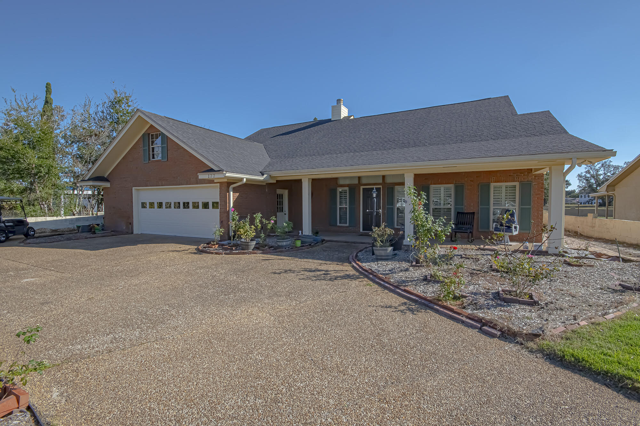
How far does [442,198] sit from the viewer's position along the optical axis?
11758mm

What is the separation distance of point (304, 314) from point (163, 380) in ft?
6.78

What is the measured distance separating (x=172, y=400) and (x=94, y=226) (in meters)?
15.5

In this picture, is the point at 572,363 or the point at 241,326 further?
the point at 241,326

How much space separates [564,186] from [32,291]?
1217 centimetres

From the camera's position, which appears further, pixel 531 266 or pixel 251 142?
pixel 251 142

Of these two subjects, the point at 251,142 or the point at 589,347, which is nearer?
the point at 589,347

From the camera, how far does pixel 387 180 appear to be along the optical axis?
12648 millimetres

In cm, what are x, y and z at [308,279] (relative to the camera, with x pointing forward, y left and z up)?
(655, 25, -139)

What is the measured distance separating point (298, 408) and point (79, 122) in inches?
1053

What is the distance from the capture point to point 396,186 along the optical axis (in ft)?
41.0

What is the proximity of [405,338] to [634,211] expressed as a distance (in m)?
18.8

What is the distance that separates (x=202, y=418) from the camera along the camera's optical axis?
242 centimetres

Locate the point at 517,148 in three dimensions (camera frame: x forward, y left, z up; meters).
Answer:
(8.70, -5.45, 1.79)

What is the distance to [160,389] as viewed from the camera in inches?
110

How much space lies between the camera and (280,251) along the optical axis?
9.86 metres

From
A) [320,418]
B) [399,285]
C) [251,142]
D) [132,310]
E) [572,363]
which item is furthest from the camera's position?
[251,142]

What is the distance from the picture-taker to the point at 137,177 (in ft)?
46.3

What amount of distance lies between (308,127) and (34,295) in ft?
45.8

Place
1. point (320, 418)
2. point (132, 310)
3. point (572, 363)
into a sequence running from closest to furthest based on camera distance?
point (320, 418) < point (572, 363) < point (132, 310)

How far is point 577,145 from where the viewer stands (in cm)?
775

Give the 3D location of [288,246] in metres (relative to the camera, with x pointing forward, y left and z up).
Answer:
(10.49, 1.05, -1.12)

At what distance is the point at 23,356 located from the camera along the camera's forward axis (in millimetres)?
3414
